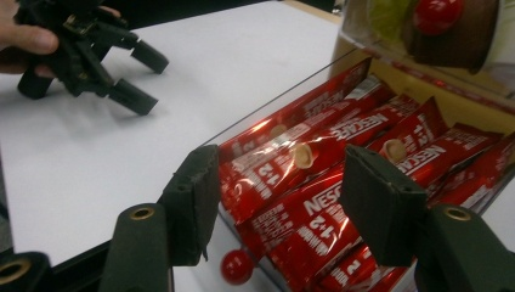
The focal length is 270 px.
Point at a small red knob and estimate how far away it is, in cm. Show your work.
Location: (236, 267)
Edges: (223, 274), (252, 259)
Size in pixels = sqrt((252 - 223)^2 + (274 - 259)^2) = 33 px
Actual size: about 1.6 cm
Distance = focal length * actual size / size in pixels = 270 * 1.6 / 33 = 13.1 cm
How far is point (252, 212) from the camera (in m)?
0.14
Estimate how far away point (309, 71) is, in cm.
35.0
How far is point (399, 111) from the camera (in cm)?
17.4
